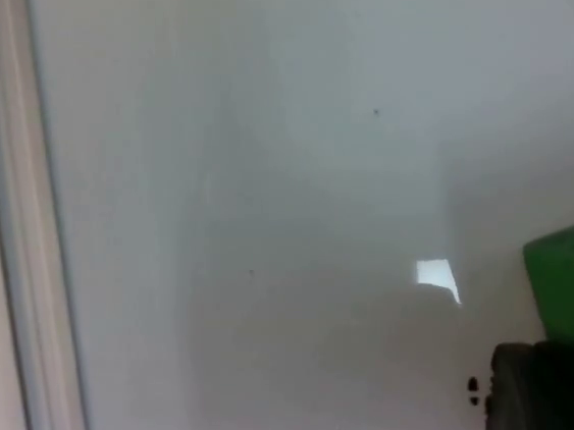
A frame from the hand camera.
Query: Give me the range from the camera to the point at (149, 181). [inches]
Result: Around 4.9 inches
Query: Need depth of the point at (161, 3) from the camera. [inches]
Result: Around 4.9 inches
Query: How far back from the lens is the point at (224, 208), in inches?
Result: Around 5.0 inches
